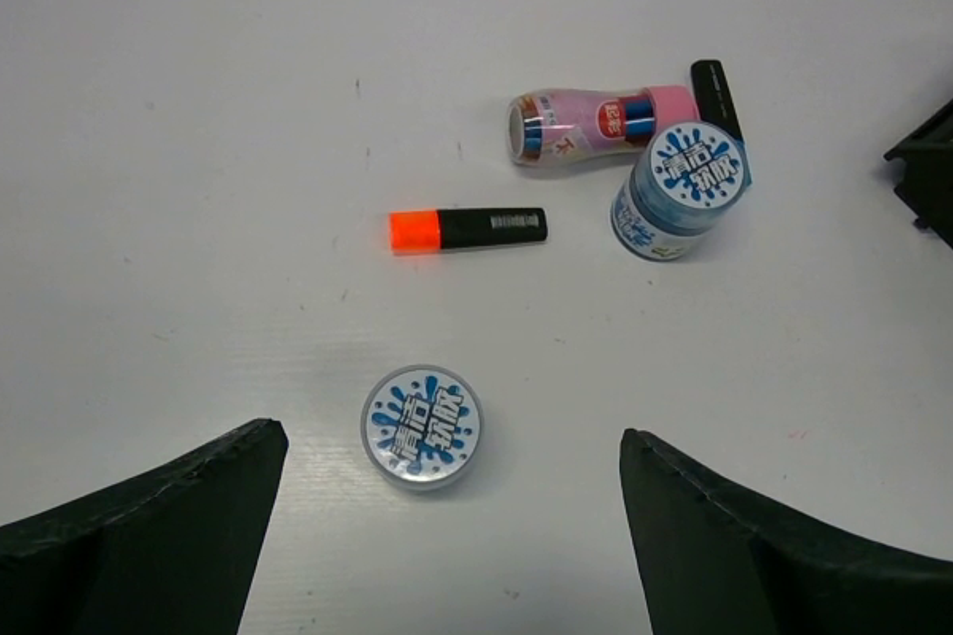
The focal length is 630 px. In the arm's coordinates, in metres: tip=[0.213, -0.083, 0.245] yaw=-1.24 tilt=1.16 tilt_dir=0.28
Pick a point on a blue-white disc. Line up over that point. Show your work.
Blue-white disc: pixel (420, 426)
Spot straight below the gripper: (420, 502)
Offset right in the image ≈ -0.003 m
Offset up in the image ≈ 0.034 m
Image right, in the arm's axes = (cos(yaw), sin(yaw)) = (cos(-1.24), sin(-1.24)) = (0.325, -0.946)
Image up, in the arm's axes = (-sin(yaw), cos(yaw)) = (0.946, 0.325)
Move = offset right · image right + offset up · image up = -0.003 · (0.325, -0.946) + 0.034 · (0.946, 0.325) = (0.031, 0.014) m
New position = tip + move = (0.213, -0.083) + (0.031, 0.014) = (0.244, -0.069) m
Distance to move = √(0.031² + 0.014²) = 0.034 m
Lined up already (within 0.02 m)? 0.034 ≥ 0.02, so no
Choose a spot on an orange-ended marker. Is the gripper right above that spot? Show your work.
Orange-ended marker: pixel (467, 229)
Spot straight below the gripper: (420, 502)
Offset right in the image ≈ 0.026 m
Offset up in the image ≈ 0.173 m
Image right, in the arm's axes = (cos(yaw), sin(yaw)) = (cos(-1.24), sin(-1.24)) = (0.325, -0.946)
Image up, in the arm's axes = (-sin(yaw), cos(yaw)) = (0.946, 0.325)
Move = offset right · image right + offset up · image up = 0.026 · (0.325, -0.946) + 0.173 · (0.946, 0.325) = (0.172, 0.032) m
New position = tip + move = (0.213, -0.083) + (0.172, 0.032) = (0.385, -0.051) m
Distance to move = √(0.172² + 0.032²) = 0.175 m
Lined up (within 0.02 m)? 0.175 ≥ 0.02, so no
